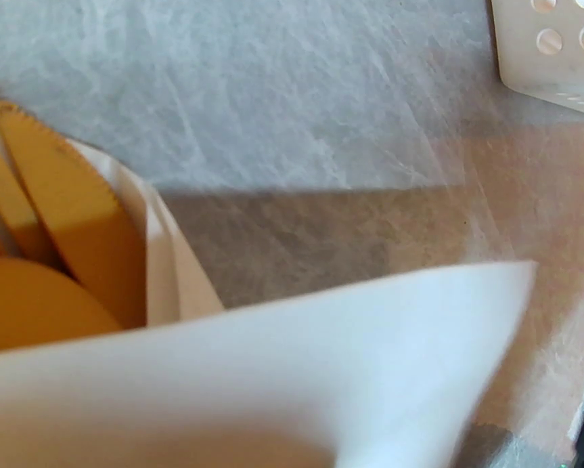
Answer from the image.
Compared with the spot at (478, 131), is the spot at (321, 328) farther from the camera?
no
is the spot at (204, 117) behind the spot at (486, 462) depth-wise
no
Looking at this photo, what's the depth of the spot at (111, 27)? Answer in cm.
Approximately 6.4 cm.
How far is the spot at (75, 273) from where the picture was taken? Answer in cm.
Depth: 6.3 cm.
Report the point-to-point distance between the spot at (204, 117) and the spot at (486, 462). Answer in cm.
~18.9 cm
